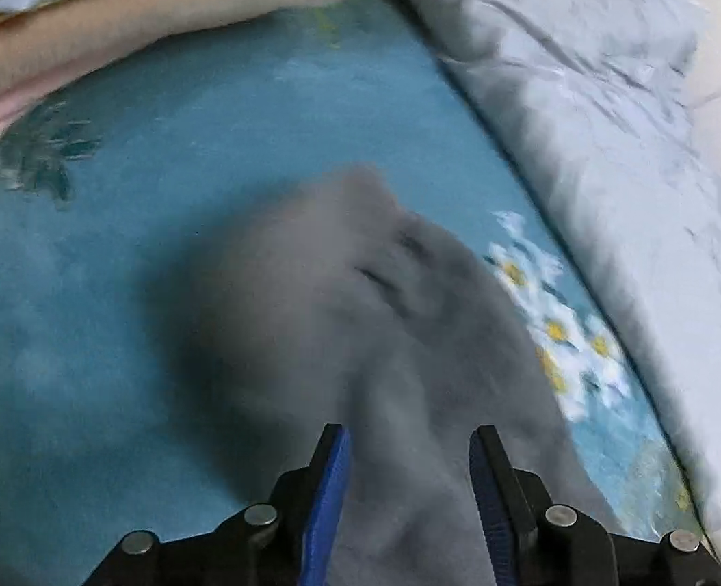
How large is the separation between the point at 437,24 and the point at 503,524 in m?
0.39

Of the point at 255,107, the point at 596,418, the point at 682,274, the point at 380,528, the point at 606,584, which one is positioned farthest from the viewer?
the point at 682,274

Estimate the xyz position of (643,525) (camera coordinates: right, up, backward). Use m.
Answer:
(0.323, -0.267, -0.356)

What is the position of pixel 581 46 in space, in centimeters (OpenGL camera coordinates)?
(28.0, 33.6, -43.8)

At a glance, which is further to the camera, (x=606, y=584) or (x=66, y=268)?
(x=66, y=268)

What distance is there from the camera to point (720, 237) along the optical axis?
697mm

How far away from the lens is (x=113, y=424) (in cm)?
17.7

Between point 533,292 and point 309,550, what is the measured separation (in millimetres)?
323

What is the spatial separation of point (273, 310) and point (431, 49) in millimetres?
340

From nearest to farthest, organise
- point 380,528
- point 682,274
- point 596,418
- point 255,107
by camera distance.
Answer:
1. point 380,528
2. point 255,107
3. point 596,418
4. point 682,274

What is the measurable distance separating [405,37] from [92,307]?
14.28 inches

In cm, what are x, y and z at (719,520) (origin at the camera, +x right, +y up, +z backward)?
(56.1, -35.4, -41.4)

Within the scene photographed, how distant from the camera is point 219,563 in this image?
0.06 m

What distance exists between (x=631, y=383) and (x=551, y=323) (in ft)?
0.50

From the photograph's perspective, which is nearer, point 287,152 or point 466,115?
point 287,152

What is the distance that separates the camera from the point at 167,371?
198 millimetres

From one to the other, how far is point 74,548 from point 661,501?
0.59 meters

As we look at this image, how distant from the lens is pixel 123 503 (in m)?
0.17

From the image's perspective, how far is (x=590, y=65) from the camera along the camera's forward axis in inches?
18.39

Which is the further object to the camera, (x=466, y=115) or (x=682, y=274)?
(x=682, y=274)

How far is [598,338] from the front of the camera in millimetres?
376

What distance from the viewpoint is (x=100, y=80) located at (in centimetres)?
21.5

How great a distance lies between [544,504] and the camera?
77mm
